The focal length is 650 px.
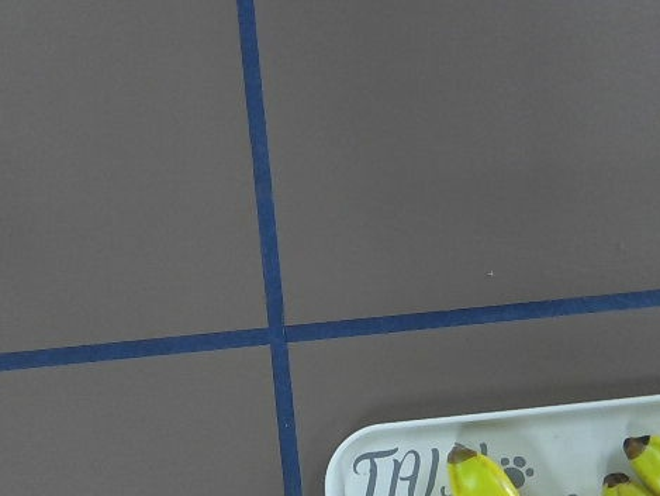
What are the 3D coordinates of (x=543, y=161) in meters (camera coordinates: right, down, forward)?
(0.127, -0.051, 0.388)

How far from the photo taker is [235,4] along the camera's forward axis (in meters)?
0.391

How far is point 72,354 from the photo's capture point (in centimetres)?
37.2

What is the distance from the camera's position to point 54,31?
38.7cm

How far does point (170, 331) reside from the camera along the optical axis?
37.4 centimetres

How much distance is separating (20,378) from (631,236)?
36.3 cm

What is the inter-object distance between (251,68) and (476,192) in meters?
0.150

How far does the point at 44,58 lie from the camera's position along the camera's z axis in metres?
0.386

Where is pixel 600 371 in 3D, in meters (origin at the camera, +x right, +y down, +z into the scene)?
(0.159, 0.073, 0.378)

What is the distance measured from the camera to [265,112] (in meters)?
0.386

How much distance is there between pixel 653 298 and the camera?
383 mm

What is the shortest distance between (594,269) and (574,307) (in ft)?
0.084

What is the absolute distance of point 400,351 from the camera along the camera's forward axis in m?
0.376

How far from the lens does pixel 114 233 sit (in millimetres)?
378

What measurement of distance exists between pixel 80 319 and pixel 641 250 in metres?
0.329

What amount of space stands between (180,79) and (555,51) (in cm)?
22.1

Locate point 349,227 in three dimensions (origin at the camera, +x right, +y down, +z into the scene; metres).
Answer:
(0.012, -0.012, 0.382)

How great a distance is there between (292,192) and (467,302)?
121 mm
